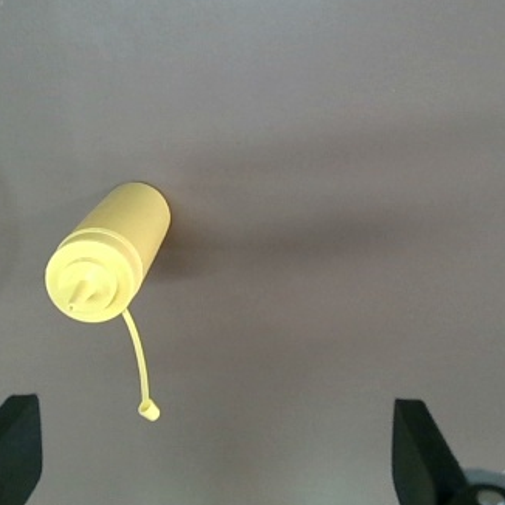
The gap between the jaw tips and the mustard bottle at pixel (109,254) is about 26.2 cm.
